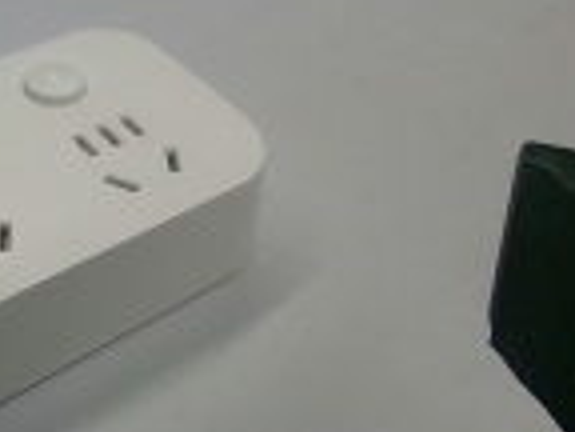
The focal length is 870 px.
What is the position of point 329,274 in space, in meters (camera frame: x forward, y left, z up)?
(0.214, -0.009, -0.014)

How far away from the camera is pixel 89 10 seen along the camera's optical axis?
0.283m

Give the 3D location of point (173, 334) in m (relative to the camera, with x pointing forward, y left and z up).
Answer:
(0.191, 0.026, -0.026)

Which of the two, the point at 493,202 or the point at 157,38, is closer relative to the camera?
the point at 493,202

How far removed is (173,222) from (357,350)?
0.053 meters

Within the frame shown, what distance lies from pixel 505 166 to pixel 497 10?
0.089 meters

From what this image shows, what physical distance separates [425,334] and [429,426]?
2.5 centimetres

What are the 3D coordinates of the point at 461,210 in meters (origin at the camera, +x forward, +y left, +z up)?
(0.239, -0.044, 0.001)

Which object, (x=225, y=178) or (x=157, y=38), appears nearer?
(x=225, y=178)

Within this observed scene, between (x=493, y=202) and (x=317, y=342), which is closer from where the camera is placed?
(x=317, y=342)

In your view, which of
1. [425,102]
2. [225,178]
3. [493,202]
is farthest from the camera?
[425,102]

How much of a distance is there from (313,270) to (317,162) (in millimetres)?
41

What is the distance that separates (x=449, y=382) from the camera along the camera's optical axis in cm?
19.6

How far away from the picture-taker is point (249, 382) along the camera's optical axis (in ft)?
0.609

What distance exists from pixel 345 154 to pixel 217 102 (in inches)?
2.21

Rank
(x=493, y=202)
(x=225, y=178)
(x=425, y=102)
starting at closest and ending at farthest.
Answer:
(x=225, y=178), (x=493, y=202), (x=425, y=102)

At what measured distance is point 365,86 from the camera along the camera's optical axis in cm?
27.5

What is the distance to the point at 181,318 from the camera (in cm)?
19.5

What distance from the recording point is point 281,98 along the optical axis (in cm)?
26.3

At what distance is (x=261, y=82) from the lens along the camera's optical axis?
10.53 inches

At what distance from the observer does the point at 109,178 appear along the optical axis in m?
0.179

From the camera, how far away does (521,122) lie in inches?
10.75

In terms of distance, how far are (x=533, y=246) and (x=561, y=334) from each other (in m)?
0.011
